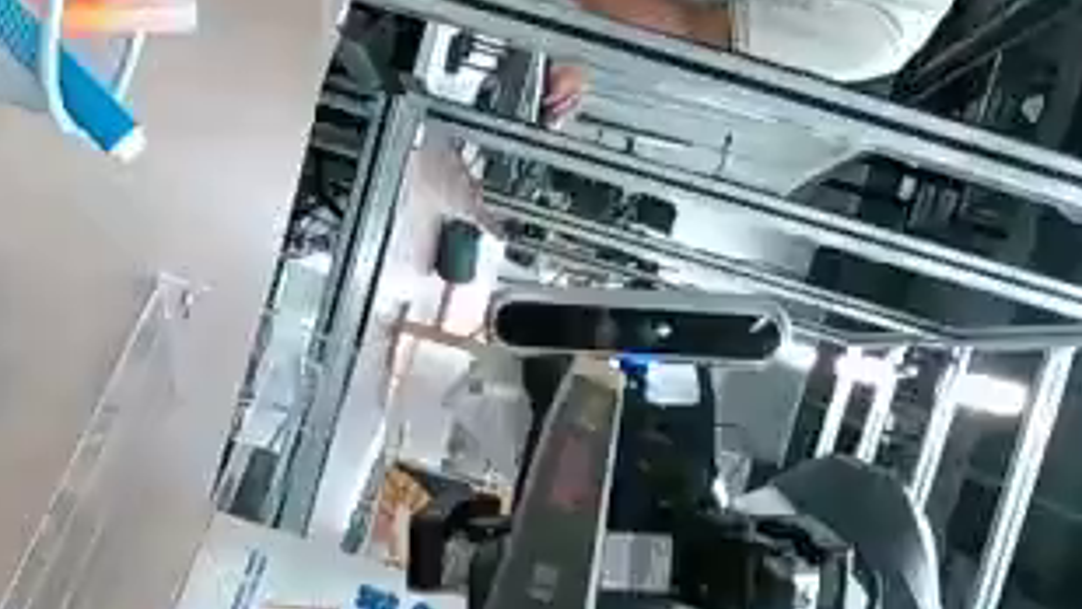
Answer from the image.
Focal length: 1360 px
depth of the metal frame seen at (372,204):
73 inches
